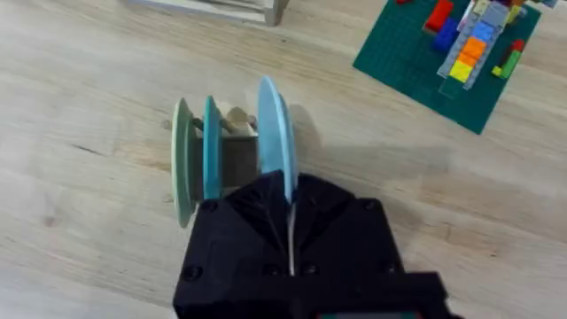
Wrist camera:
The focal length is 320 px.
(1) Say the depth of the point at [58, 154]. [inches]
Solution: 13.8
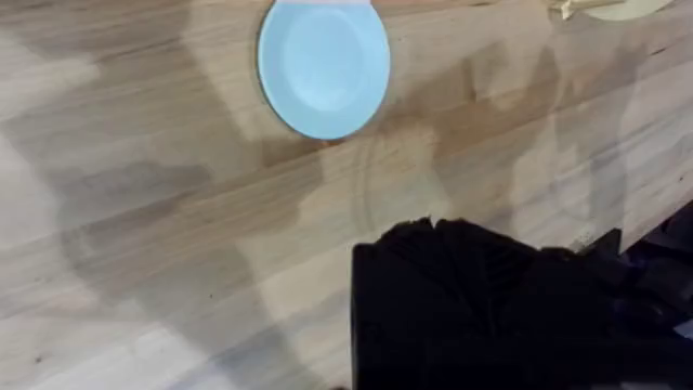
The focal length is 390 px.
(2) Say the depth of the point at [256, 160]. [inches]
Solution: 11.7
